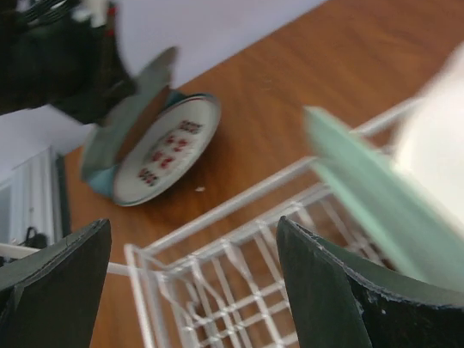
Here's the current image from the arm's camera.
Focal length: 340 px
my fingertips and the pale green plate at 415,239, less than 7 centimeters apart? No
